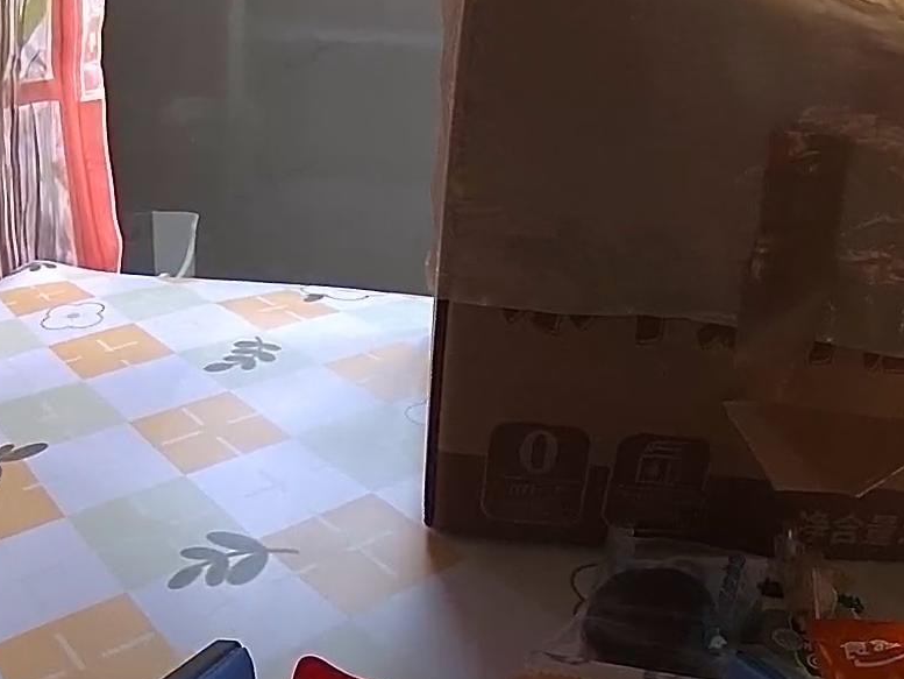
(1) Should the large taped cardboard box near (x=811, y=241) go down or up in the frame in order to reach the dark round snack?
a: up
b: down
Solution: b: down
(2) Relative position in the image: is the dark round snack right or left of the large taped cardboard box near (x=811, y=241)?
a: left
b: right
Solution: a: left
(3) Is the dark round snack narrow enough to grasp if the fingers open to 9.7cm?
a: Yes
b: No
Solution: a: Yes
